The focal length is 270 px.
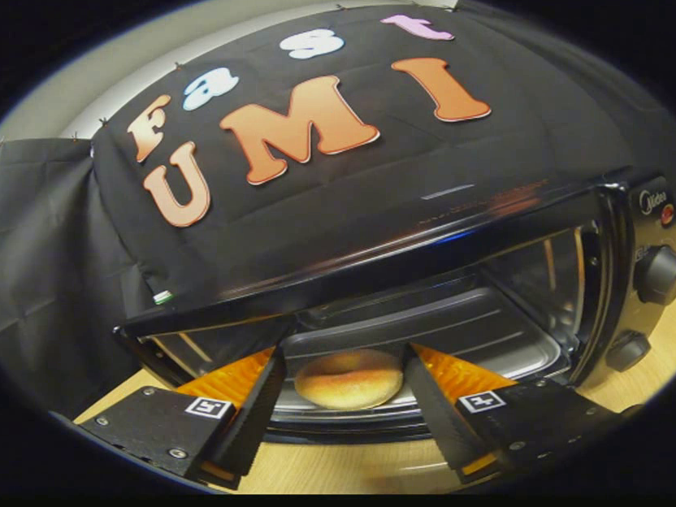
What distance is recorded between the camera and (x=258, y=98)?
686 millimetres

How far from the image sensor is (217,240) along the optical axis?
90.5cm

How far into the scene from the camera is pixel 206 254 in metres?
0.939

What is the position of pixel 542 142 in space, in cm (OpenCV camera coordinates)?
(64.1, -40.5, 57.7)

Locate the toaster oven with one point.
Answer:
(383, 279)

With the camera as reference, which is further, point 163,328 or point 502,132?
point 502,132

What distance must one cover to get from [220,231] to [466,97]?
0.961 m

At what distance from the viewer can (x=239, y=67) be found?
642mm

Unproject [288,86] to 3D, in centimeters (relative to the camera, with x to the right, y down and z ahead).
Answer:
(-15.6, -59.4, 65.9)

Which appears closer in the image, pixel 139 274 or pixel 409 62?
pixel 409 62

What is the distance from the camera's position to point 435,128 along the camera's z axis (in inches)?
25.26

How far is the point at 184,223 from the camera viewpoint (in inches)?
35.81

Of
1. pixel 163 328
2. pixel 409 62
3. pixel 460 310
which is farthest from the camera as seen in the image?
pixel 409 62

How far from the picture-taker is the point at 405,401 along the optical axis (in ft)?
0.436

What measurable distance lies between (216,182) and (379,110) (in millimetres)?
587

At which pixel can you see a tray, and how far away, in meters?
[432, 335], 0.193 meters

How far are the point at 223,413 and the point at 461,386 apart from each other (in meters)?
0.092

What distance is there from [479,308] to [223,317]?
0.195m

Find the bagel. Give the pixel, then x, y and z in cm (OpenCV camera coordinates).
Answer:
[348,378], at (0.6, 8.1, 13.6)

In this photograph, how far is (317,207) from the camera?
786 millimetres
